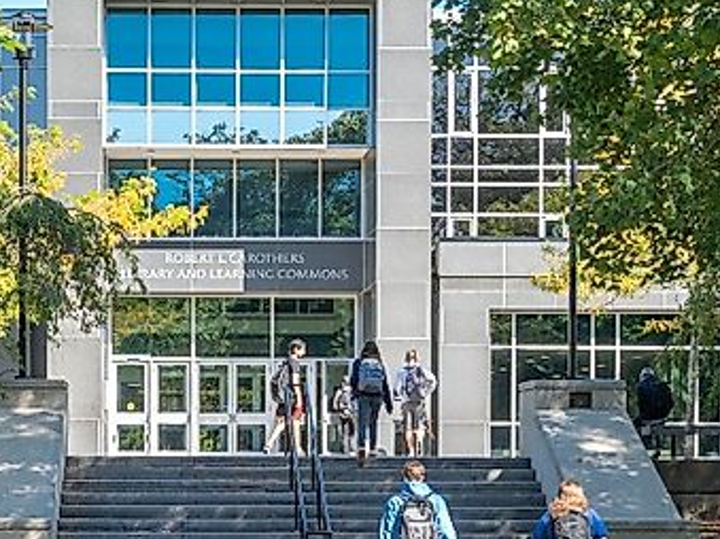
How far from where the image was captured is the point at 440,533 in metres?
16.3

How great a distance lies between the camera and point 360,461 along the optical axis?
2579cm

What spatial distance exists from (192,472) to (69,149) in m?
15.1

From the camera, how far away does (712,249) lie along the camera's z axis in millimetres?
21917

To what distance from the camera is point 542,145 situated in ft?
156

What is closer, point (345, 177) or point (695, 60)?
point (695, 60)

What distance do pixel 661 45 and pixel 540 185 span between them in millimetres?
29782

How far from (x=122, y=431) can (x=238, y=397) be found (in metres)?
2.54

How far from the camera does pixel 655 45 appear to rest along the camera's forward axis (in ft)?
58.1

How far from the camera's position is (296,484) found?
74.7ft

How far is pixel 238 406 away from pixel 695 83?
23673 millimetres

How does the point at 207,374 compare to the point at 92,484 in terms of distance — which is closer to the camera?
the point at 92,484

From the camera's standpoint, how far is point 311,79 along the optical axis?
40.9 m

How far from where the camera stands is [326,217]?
136 ft

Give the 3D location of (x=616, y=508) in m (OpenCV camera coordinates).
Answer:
(2.80, 2.60, 21.71)

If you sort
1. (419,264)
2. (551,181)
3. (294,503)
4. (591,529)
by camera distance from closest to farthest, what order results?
(591,529), (294,503), (419,264), (551,181)

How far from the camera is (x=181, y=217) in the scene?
36905 millimetres

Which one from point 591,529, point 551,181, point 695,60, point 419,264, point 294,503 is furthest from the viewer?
point 551,181

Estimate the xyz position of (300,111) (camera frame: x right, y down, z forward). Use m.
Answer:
(-1.24, -3.30, 41.05)

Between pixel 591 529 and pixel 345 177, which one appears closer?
pixel 591 529

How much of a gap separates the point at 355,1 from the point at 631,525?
21310 mm

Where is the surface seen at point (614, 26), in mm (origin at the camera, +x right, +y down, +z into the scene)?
(2523, -2412, 19617)

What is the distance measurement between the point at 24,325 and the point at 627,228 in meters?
7.77
